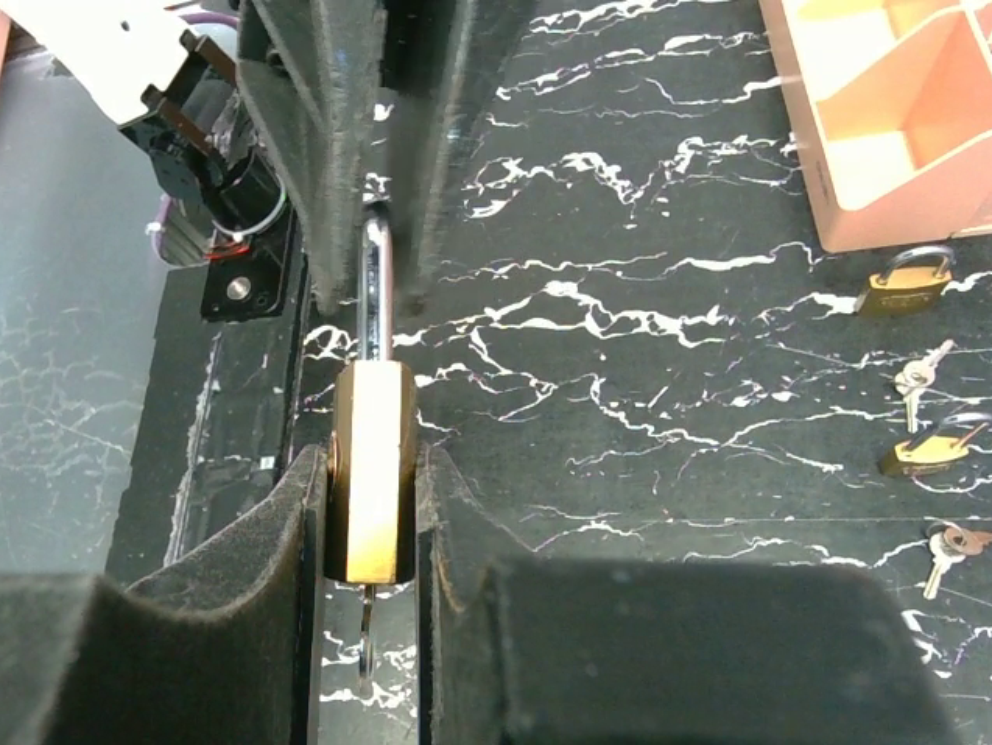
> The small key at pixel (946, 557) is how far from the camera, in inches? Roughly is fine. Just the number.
13
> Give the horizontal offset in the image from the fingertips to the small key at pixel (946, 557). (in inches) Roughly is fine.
right by 11
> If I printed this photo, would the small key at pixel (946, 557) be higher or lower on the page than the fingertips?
lower
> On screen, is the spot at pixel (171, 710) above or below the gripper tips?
below
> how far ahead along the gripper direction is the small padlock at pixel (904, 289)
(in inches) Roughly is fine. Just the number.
7
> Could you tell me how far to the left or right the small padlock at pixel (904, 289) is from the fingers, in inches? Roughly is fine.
right by 11
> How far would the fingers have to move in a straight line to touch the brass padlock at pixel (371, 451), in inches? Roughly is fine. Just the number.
1
